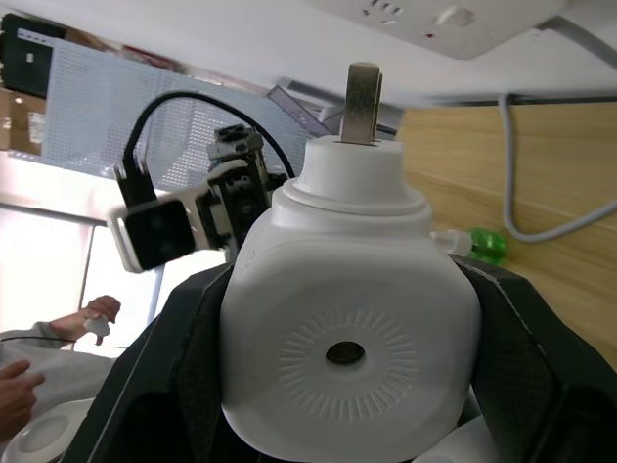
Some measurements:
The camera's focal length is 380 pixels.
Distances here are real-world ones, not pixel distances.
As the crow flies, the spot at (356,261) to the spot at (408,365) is 3 centimeters.
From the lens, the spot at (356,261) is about 7 centimeters away.
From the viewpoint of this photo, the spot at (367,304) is 8 centimeters away.
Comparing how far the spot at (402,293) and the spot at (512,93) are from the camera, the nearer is the spot at (402,293).
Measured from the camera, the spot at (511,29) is 20 centimeters away.
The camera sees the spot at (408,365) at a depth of 8 centimeters.
